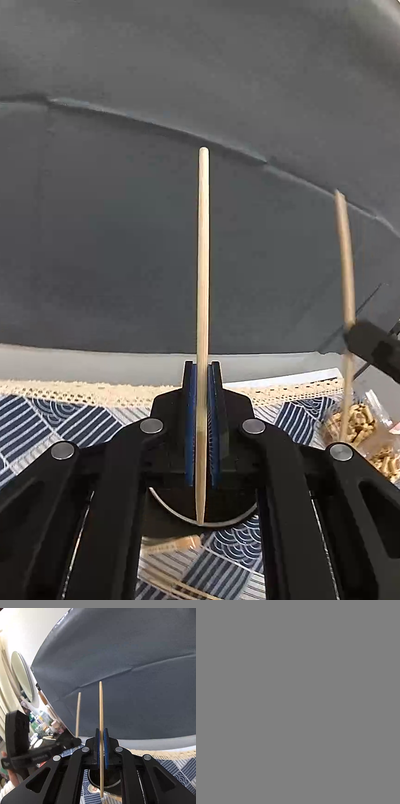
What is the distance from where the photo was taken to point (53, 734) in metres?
0.684

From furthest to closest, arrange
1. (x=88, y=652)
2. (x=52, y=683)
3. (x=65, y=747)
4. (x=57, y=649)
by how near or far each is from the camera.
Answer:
(x=52, y=683) → (x=57, y=649) → (x=88, y=652) → (x=65, y=747)

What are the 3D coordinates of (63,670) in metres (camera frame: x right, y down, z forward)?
(-0.145, -0.150, 0.350)

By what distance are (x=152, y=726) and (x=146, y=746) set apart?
106 millimetres

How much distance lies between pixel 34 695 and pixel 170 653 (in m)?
0.893

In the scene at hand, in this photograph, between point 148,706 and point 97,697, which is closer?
point 148,706

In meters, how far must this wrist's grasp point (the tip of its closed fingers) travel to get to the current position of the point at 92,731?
0.393

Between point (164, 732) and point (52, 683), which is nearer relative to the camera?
point (164, 732)

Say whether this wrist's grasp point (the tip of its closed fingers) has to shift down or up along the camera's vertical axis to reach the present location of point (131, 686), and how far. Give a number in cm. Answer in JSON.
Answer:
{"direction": "up", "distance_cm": 9.7}

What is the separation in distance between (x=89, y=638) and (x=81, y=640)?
31 millimetres

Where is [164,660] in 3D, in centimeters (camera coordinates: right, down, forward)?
(16.0, -11.4, 16.4)

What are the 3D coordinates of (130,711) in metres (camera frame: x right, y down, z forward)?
(0.112, 0.021, 0.308)

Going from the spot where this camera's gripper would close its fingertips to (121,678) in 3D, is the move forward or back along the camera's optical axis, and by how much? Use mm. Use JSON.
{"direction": "forward", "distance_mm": 125}

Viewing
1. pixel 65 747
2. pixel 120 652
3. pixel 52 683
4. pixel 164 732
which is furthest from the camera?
pixel 52 683

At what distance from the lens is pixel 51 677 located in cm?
41.6

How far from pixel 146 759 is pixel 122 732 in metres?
0.345

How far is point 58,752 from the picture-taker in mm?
131

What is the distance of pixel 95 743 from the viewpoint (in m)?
0.090

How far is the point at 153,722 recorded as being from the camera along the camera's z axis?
284 mm

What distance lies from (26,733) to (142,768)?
207mm

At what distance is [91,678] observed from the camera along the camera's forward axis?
0.305m

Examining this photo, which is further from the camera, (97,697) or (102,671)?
(97,697)

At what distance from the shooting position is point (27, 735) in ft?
0.490

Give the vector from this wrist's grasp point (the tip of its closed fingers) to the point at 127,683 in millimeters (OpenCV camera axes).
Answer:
(82, -104, 127)

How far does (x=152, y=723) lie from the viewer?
0.938 ft

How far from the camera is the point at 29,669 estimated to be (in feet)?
1.663

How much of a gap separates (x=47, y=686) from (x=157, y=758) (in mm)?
643
